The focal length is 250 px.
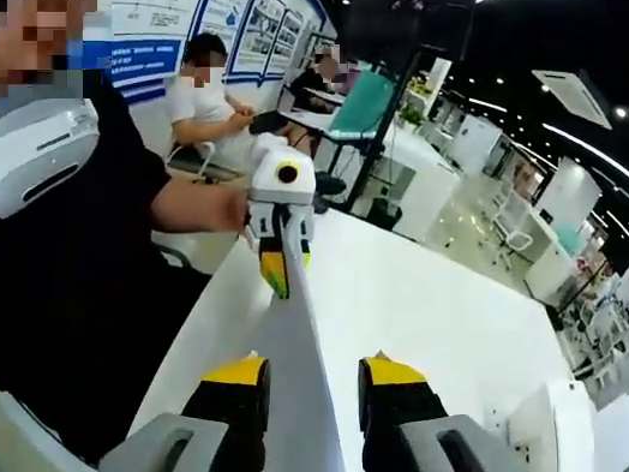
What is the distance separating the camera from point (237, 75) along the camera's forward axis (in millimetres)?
2275

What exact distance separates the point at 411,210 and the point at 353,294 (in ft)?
6.012

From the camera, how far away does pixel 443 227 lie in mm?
2995

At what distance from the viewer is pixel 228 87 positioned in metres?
2.251

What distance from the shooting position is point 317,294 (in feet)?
1.446

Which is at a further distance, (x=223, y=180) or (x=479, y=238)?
(x=479, y=238)

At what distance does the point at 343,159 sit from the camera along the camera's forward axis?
1.789 metres

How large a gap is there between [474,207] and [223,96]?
4644 mm

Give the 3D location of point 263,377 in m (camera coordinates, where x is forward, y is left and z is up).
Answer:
(0.083, 0.019, -0.053)

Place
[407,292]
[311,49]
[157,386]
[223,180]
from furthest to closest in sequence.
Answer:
1. [311,49]
2. [223,180]
3. [407,292]
4. [157,386]

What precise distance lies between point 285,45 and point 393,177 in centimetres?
280.3

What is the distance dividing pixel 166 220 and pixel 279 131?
3.963 ft

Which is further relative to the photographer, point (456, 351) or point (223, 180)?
point (223, 180)

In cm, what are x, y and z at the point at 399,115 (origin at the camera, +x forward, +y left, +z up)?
(287.7, -108.7, 155.8)

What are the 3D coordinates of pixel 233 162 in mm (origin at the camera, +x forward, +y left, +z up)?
(1352, 461, 421)

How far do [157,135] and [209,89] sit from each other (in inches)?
28.90

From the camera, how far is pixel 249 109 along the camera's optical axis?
4.433 ft

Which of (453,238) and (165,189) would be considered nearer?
(165,189)

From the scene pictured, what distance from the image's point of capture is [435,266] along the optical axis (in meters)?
0.641

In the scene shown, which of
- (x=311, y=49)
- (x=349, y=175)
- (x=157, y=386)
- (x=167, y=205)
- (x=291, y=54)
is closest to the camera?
(x=157, y=386)

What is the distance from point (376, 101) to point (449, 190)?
1.403m

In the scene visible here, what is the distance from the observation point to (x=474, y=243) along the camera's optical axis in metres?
3.001

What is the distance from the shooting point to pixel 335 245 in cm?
56.6
